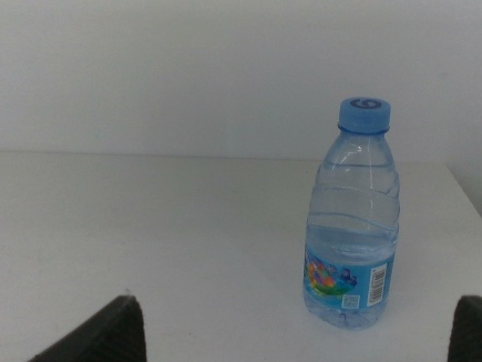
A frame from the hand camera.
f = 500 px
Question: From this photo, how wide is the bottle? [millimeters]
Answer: about 60 millimetres

